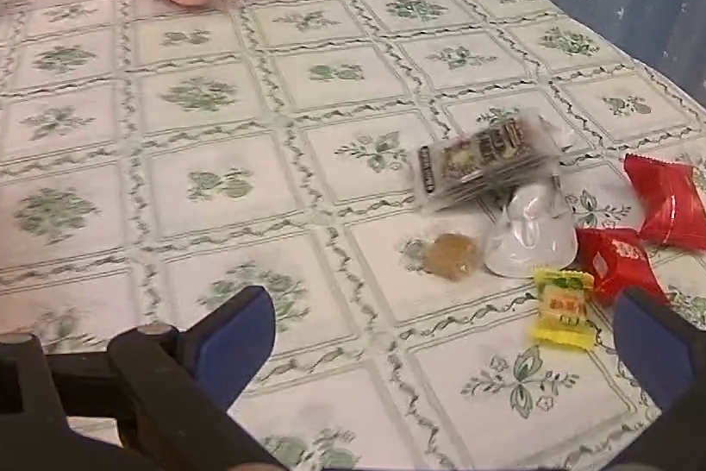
Operator: Quick check: width of the white packet, in cm? Number only.
Robot: 4.8
Operator: What depth does the camera see the flowered tablecloth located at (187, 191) at, in cm? Number only.
Robot: 35.0
